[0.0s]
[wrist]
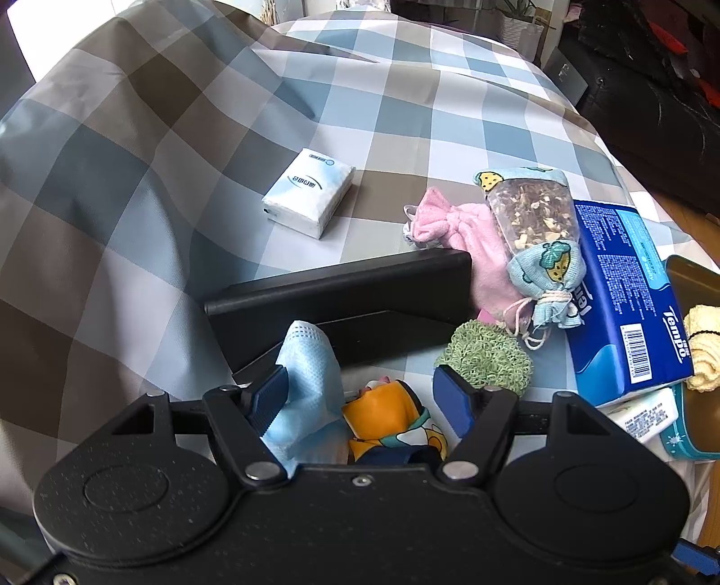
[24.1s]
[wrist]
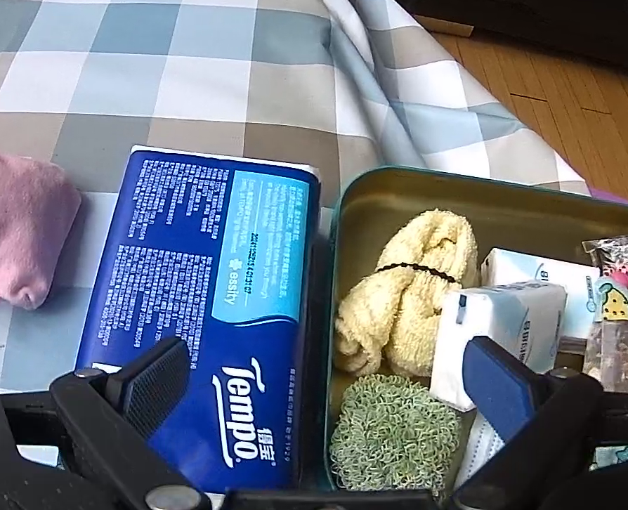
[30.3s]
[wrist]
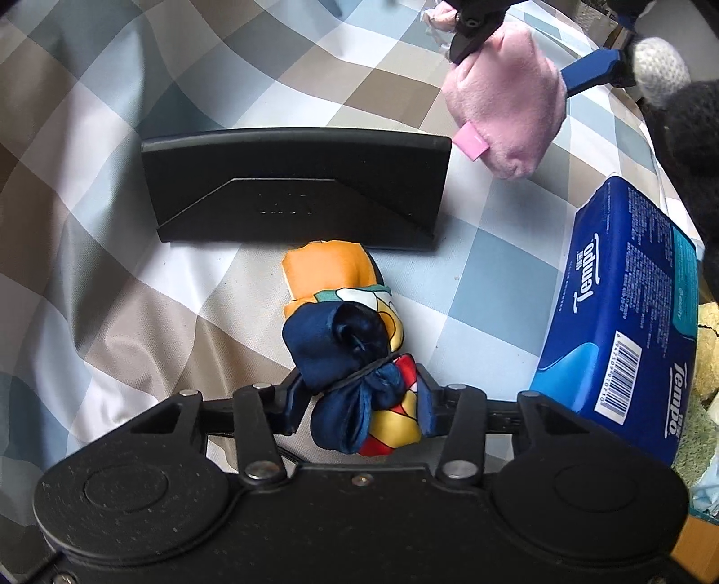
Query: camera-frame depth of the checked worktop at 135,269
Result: The photo places the checked worktop at 135,269 at a depth of 17.1 cm.
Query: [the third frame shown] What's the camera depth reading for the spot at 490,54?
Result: The spot at 490,54 sits 11.0 cm from the camera.
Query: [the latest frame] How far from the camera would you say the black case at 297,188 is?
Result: The camera sees the black case at 297,188 at a depth of 15.9 cm.
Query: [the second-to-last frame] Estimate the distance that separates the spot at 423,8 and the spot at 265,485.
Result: Straight-line distance, the spot at 423,8 to the spot at 265,485: 101.3 cm.
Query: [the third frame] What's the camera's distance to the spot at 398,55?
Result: In camera coordinates, the spot at 398,55 has a depth of 25.7 cm.
